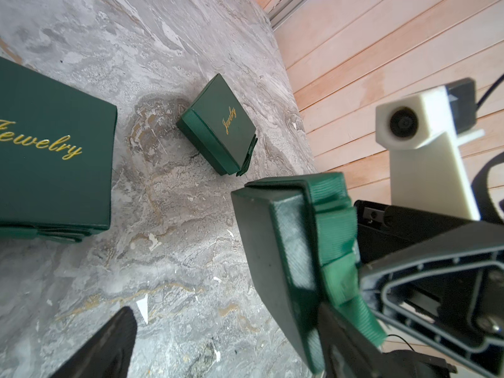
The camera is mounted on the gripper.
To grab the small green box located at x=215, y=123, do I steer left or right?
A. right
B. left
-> B. left
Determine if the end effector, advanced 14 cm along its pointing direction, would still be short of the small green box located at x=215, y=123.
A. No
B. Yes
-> B. Yes
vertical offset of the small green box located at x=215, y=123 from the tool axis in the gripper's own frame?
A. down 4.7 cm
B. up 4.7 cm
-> B. up 4.7 cm
